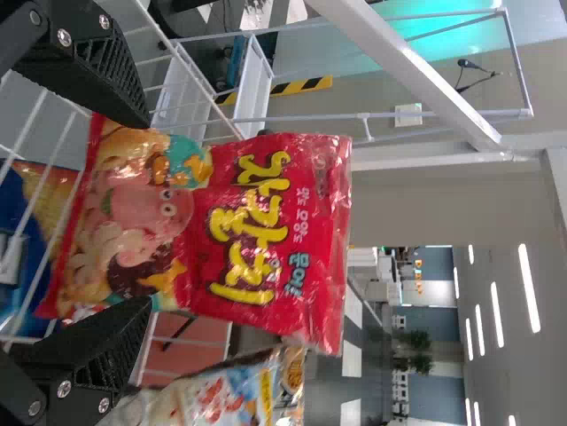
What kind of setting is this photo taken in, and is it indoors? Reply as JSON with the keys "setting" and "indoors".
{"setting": "large room with ceiling lights and white wire racks", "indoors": true}
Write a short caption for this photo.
Gripper holding a snack packet
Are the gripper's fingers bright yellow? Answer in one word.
No
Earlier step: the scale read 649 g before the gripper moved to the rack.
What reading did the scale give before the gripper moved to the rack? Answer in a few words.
649 g
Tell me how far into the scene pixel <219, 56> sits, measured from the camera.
2.31 m
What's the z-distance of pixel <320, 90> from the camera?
1.85 m
